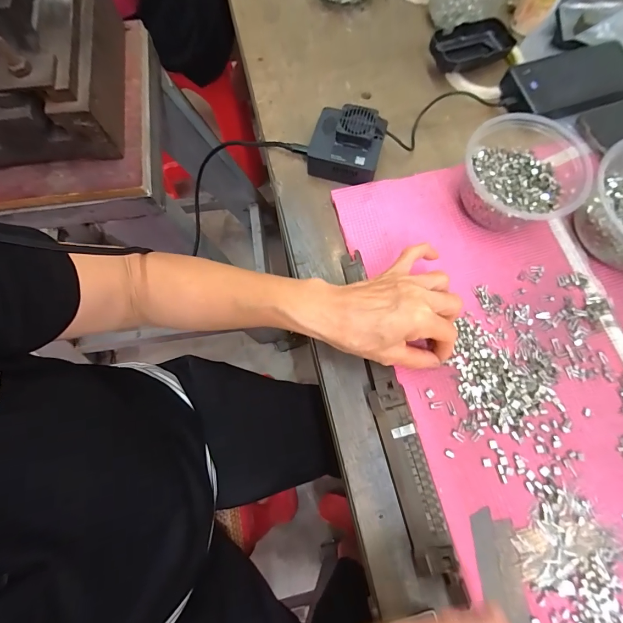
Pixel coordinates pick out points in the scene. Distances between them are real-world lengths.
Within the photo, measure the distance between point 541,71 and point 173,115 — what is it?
0.571m

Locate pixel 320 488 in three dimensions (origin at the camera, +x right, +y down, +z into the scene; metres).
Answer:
(0.023, 0.478, 0.932)

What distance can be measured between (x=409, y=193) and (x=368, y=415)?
24.3 cm

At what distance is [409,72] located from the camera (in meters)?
0.445

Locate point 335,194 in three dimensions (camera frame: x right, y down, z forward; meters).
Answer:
(0.026, -0.130, 0.381)

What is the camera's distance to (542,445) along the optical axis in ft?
1.013

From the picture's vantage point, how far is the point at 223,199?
99.2 cm

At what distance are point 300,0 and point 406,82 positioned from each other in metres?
0.192

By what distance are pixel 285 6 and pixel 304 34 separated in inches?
2.02

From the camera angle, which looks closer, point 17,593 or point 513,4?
point 17,593

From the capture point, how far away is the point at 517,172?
0.366 metres

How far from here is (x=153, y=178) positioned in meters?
0.484

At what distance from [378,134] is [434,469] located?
0.342 meters

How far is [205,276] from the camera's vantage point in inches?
12.25

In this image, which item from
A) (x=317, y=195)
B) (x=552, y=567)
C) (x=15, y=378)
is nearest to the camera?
(x=15, y=378)

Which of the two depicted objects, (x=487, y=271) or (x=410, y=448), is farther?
(x=487, y=271)

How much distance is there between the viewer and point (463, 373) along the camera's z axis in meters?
0.327

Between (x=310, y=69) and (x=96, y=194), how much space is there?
323mm

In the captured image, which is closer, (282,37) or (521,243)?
(521,243)

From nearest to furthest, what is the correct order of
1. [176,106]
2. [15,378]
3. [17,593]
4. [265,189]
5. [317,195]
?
1. [17,593]
2. [15,378]
3. [317,195]
4. [176,106]
5. [265,189]

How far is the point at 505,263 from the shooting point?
1.183 ft

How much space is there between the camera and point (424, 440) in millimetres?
312

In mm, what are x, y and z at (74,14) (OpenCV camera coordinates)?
(-273, -343, 397)
